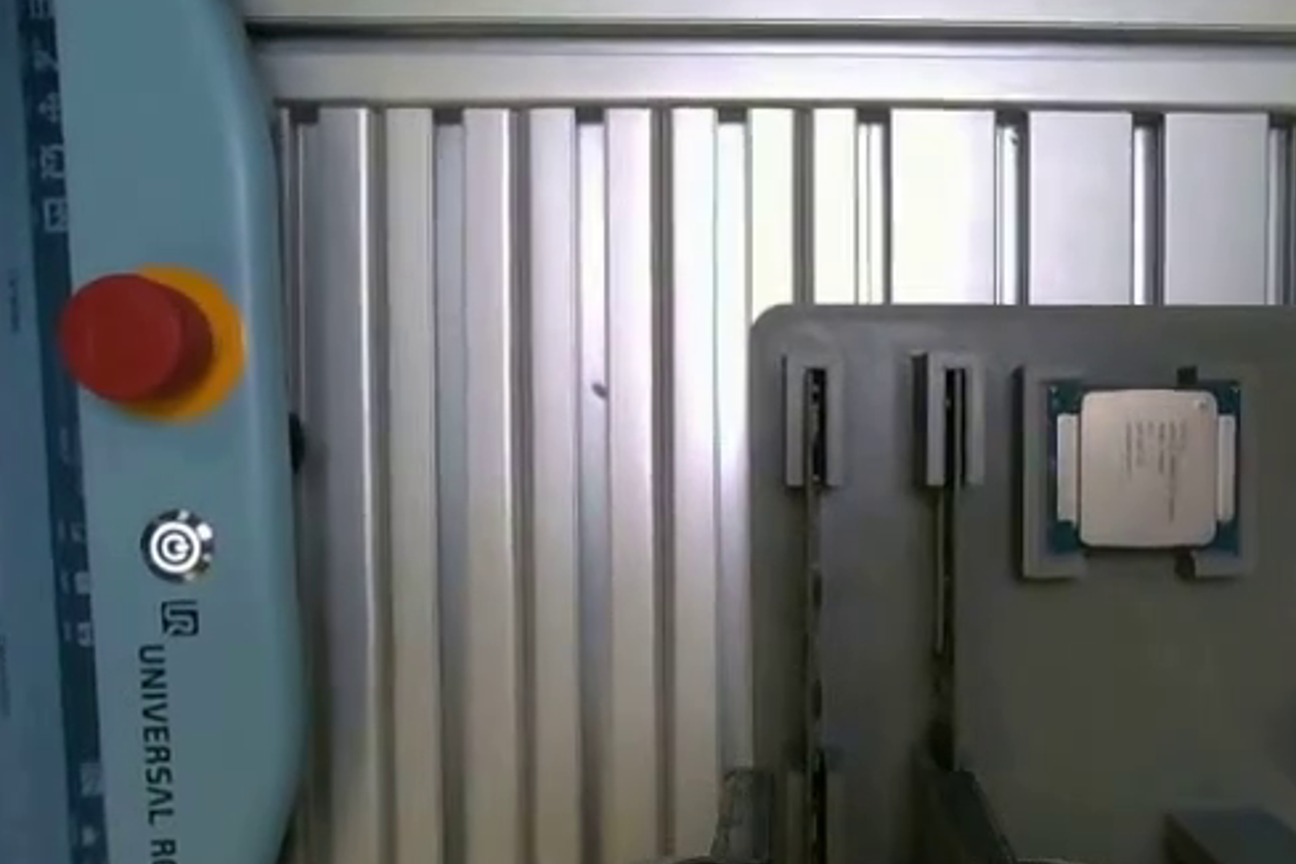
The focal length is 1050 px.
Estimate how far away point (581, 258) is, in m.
0.29
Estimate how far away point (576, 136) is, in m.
0.29
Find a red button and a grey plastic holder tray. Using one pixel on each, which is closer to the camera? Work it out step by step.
Red button: at (133, 340), depth ≈ 22.9 cm
Grey plastic holder tray: at (1135, 693), depth ≈ 29.4 cm
Comparison: 22.9 < 29.4
Answer: red button
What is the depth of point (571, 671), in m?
0.29
